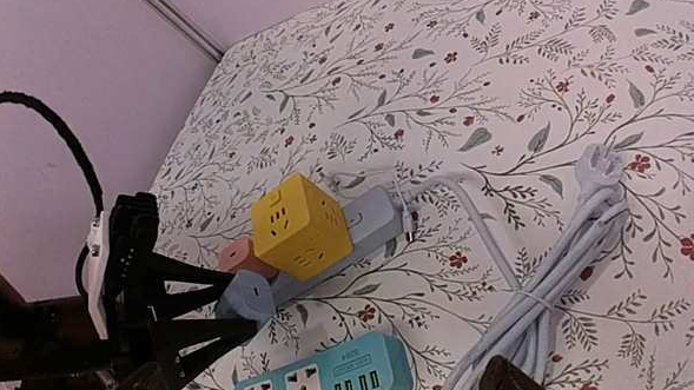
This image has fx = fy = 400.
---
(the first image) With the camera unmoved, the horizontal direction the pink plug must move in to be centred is right.
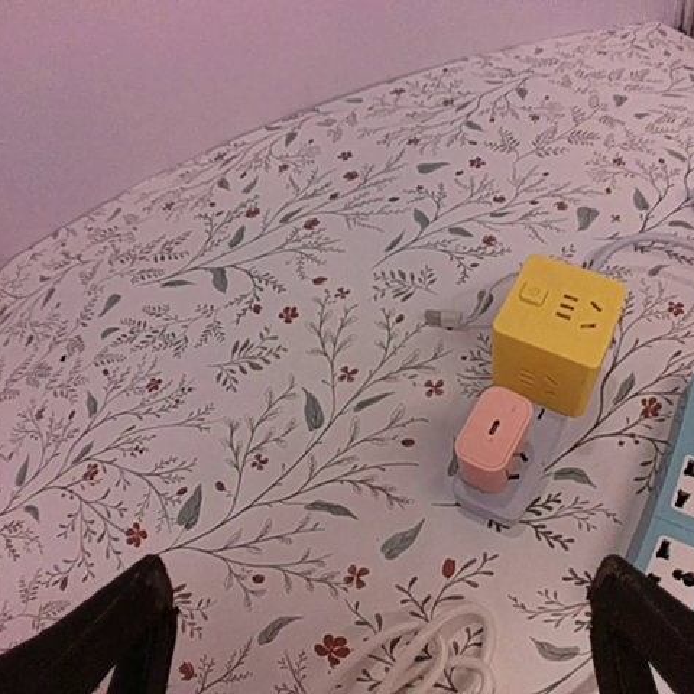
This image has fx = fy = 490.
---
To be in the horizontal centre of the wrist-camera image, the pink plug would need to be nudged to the left.
